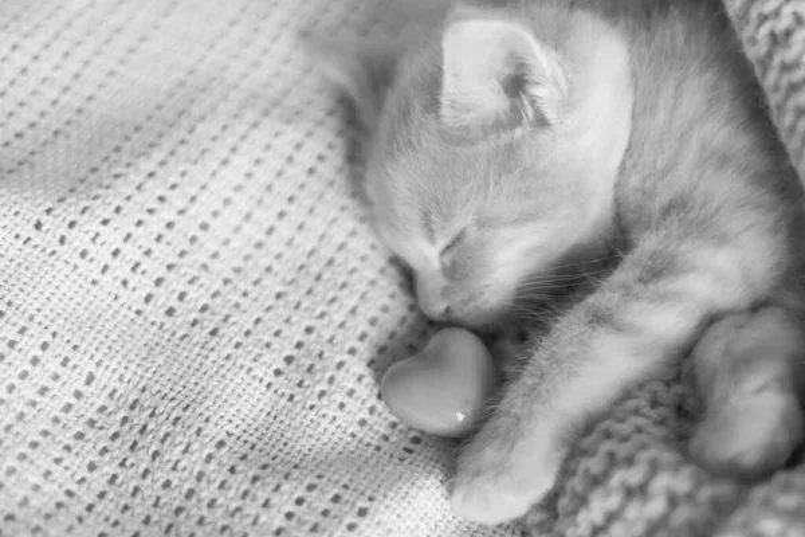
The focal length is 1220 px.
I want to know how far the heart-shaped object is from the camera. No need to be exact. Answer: Around 27 centimetres.
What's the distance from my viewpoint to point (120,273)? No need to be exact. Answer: Around 28 centimetres.
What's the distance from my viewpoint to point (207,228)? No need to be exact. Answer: Around 30 centimetres.
